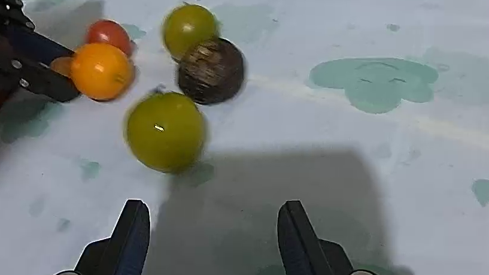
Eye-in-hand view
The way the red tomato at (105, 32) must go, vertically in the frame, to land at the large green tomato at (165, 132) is down.
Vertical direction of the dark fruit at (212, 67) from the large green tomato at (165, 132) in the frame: up
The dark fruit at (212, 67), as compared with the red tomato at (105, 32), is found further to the right in the image.
